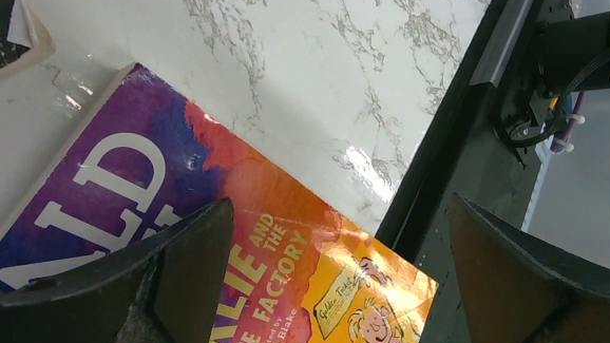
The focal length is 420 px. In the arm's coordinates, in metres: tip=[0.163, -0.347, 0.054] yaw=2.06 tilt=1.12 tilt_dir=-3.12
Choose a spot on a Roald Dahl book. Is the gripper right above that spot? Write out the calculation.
Roald Dahl book: at (322, 312)
Where the gripper would land: (300, 205)
Gap right in the picture: about 0.017 m
Gap up in the picture: about -0.049 m
Picture right, in the arm's axes = (cos(yaw), sin(yaw)) = (cos(2.06), sin(2.06)) = (-0.470, 0.883)
Picture up, in the arm's axes = (-sin(yaw), cos(yaw)) = (-0.883, -0.470)
Move = gap right * picture right + gap up * picture up = 0.017 * (-0.470, 0.883) + (-0.049) * (-0.883, -0.470) = (0.035, 0.038) m
Target = tip + move = (0.163, -0.347) + (0.035, 0.038) = (0.198, -0.309) m
Length of the move = sqrt(0.035^2 + 0.038^2) = 0.052 m
Lined up (within 0.02 m)? 0.052 >= 0.02, so no
